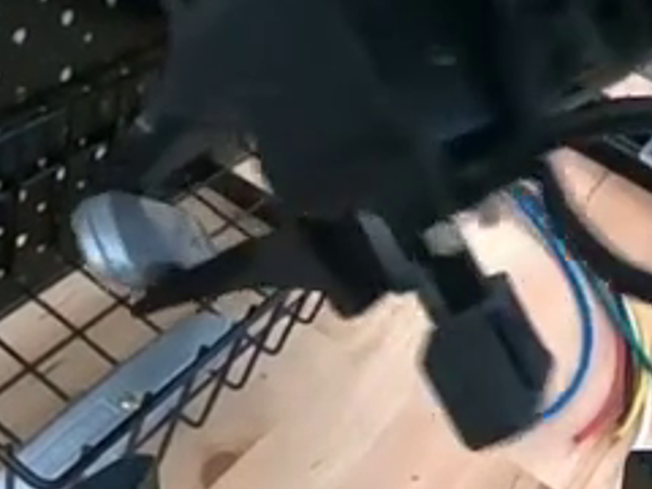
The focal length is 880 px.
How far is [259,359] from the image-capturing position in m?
0.460

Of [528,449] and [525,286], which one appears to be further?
[525,286]

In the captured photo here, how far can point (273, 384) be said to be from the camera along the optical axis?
450 mm

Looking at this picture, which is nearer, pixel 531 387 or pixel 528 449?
pixel 531 387

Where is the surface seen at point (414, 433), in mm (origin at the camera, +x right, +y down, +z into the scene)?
(45, 98, 448)

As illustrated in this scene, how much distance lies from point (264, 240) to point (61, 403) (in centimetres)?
22.3

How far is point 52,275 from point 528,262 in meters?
0.305

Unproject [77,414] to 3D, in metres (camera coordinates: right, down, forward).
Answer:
(-0.101, 0.069, 0.350)

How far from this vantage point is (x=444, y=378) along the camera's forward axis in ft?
0.673

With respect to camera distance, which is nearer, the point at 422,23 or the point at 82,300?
the point at 422,23

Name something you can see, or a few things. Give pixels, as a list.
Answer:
- wire basket (23, 378)

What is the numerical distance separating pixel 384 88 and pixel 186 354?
0.278 m

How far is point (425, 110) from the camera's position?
5.88 inches

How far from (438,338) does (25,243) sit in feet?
0.865

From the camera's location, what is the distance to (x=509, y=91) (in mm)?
174

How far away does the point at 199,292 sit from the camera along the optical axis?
24.2cm

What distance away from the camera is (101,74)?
399mm

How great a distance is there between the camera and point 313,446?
426 mm
